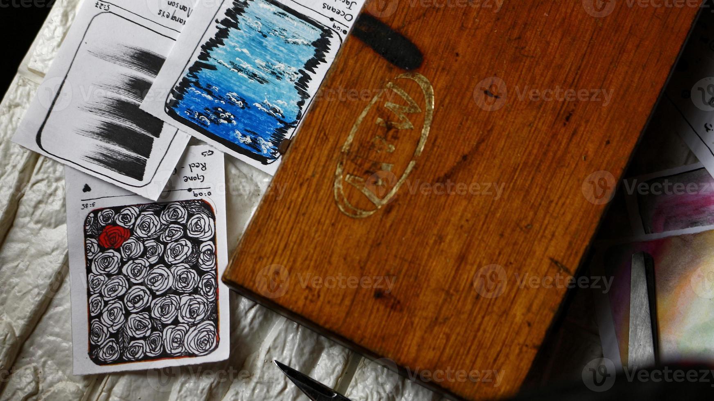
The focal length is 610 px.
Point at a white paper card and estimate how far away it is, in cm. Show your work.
Location: (148, 270)
Endpoints: (131, 368), (187, 147)
Span in pixels = sqrt((187 - 131)^2 + (368 - 147)^2) = 228 px
True span ≈ 9.2 cm
Depth = focal length * true span / span in pixels = 610 * 9.2 / 228 = 24.6 cm
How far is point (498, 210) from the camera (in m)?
0.202
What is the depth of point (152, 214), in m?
0.246
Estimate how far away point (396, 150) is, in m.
0.202
